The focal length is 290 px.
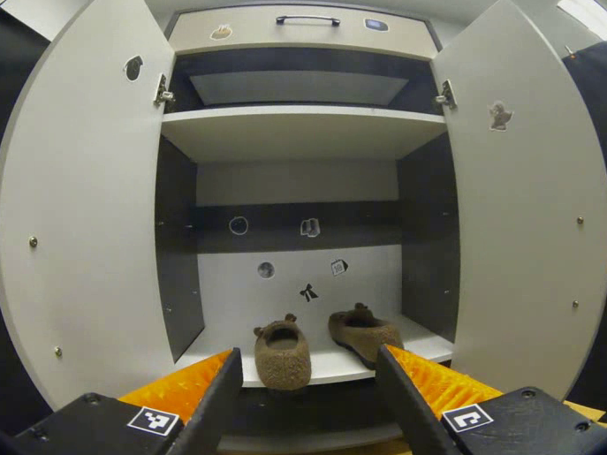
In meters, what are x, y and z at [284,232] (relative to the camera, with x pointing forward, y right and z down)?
(0.614, -0.041, 0.013)

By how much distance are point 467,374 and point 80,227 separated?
551 millimetres

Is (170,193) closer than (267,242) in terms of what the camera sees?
Yes

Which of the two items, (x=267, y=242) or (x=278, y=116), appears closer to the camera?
(x=278, y=116)

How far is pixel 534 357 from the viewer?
218 mm

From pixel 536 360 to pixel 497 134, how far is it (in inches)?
13.31

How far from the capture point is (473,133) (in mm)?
351

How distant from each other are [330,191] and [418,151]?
0.720ft

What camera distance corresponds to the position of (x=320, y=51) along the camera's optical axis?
1.360 ft

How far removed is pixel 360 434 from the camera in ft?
1.274

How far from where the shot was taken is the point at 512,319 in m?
0.273

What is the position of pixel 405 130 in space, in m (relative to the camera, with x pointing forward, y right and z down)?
(0.456, 0.182, -0.199)

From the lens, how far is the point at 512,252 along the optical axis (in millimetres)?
289

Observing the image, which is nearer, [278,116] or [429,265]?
[278,116]

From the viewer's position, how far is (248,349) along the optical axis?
0.475 m

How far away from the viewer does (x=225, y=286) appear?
1.958 feet

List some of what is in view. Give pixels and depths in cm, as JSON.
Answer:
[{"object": "handle", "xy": [307, 20], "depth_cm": 38.9}]

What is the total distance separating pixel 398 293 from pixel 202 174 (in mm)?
556
